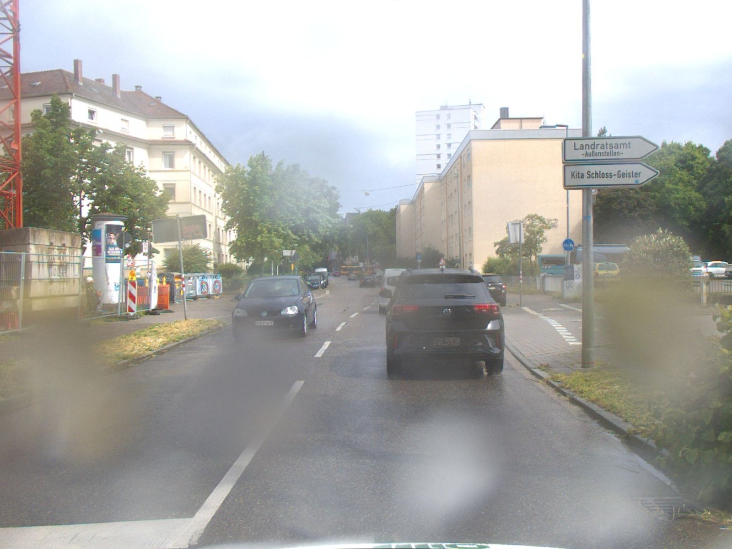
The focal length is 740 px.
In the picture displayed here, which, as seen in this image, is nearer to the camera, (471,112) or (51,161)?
(471,112)

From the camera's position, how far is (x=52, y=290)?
2444 cm

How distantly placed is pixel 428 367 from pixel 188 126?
6785 centimetres

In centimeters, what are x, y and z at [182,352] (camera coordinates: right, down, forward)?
(-385, 156, 1568)

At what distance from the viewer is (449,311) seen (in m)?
10.2

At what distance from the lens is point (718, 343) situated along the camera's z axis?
538 centimetres

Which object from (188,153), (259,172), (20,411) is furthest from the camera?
(188,153)

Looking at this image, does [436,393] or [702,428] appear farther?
[436,393]

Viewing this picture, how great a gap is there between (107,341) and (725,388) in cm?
1435

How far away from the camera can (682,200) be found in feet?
35.2

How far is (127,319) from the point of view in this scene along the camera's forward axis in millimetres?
25070

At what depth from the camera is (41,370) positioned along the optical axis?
1146 centimetres

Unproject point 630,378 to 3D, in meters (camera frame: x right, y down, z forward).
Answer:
(3.49, 1.31, 9.65)

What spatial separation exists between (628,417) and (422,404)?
2301mm

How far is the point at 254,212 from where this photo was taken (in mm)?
59774

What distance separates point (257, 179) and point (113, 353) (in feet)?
154

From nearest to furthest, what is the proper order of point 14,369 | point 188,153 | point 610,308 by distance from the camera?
point 14,369 → point 610,308 → point 188,153

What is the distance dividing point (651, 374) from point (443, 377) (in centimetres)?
281

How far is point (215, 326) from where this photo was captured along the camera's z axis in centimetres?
2161

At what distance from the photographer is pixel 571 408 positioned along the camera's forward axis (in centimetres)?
823

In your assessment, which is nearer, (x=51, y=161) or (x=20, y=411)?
(x=20, y=411)

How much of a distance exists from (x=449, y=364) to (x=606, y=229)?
72343 millimetres

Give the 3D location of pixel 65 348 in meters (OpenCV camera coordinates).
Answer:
(-6.17, 1.45, 15.41)
